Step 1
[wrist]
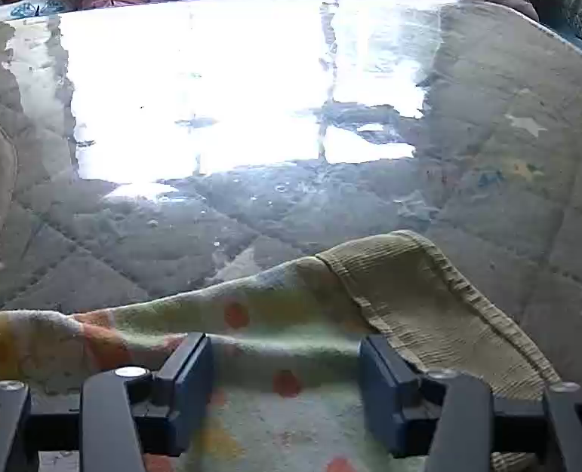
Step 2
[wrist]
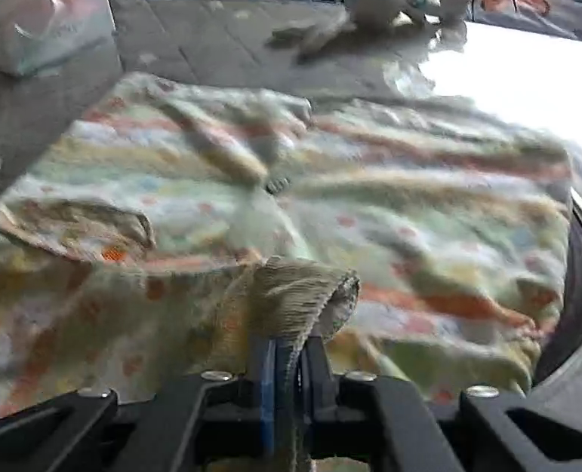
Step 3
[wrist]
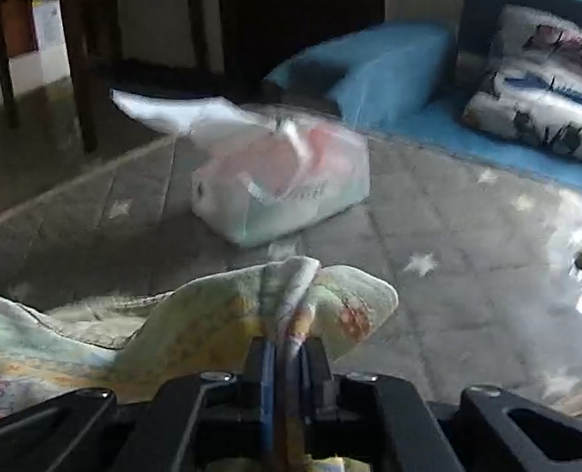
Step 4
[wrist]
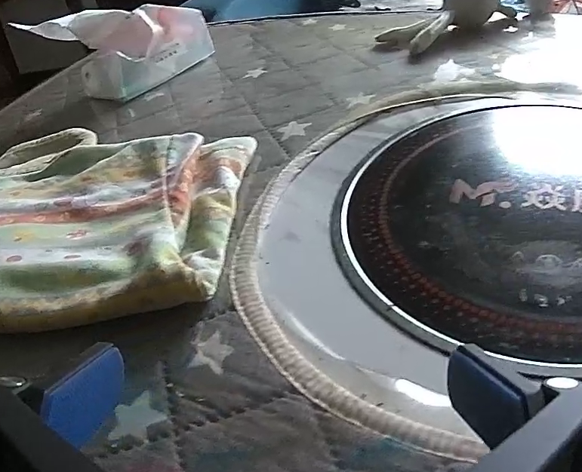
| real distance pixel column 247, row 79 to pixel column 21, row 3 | 273.5 centimetres |
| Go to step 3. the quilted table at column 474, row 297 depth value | 34.8 centimetres |
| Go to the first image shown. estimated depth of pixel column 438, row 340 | 17.9 centimetres |
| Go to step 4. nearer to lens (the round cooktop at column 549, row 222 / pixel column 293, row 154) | the round cooktop at column 549, row 222 |
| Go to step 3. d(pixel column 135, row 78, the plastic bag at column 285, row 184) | 284.4 centimetres |
